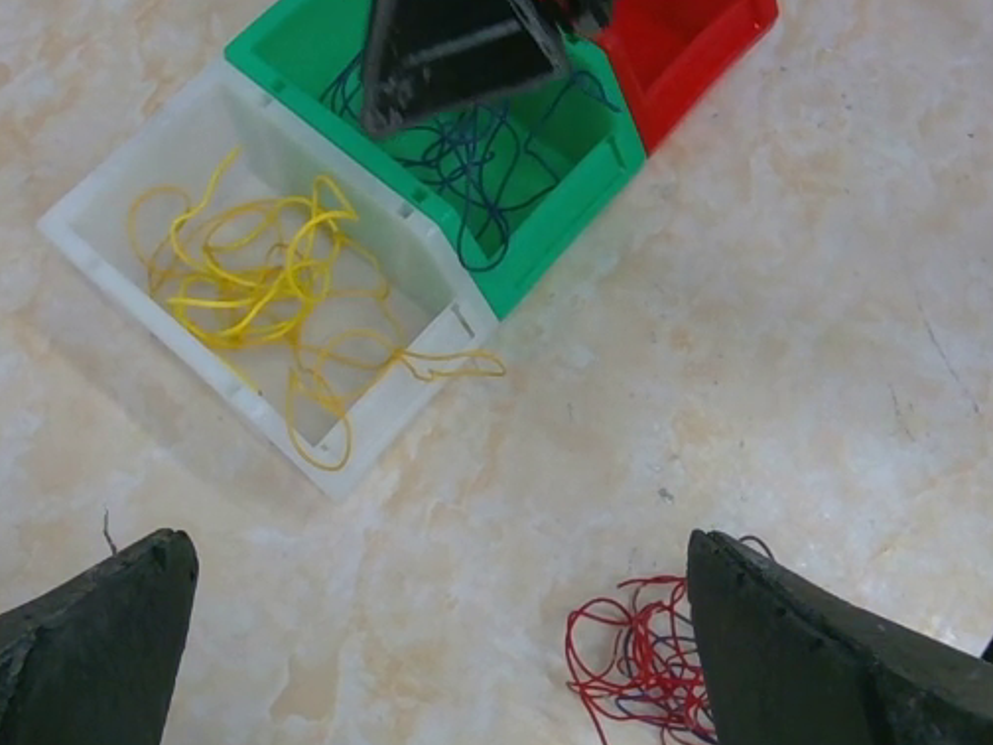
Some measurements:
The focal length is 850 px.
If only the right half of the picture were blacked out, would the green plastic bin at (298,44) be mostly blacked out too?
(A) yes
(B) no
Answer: B
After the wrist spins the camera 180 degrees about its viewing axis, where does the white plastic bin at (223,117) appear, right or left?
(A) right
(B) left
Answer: A
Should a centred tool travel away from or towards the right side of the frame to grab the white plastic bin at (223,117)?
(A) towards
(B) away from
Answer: B
